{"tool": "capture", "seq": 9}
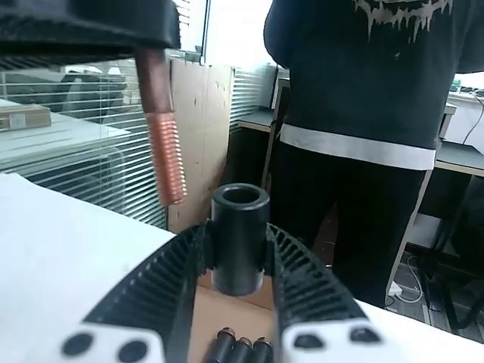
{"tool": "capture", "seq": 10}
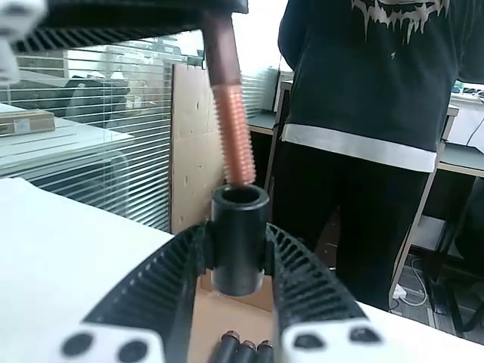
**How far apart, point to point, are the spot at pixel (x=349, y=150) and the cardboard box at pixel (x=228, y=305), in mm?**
553 millimetres.

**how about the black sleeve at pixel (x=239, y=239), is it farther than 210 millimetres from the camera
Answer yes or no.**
No.

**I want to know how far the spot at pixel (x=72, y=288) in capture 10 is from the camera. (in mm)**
426 millimetres.

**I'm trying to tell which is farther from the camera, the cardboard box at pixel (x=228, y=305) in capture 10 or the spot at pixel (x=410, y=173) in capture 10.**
The spot at pixel (x=410, y=173) in capture 10.

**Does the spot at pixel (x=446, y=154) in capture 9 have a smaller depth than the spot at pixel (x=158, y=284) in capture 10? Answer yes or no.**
No.

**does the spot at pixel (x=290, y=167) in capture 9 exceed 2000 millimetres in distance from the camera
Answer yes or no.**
No.

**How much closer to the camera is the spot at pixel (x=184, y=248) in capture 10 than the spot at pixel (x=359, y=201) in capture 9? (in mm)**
823 millimetres.

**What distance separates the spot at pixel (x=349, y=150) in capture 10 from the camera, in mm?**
849 millimetres.

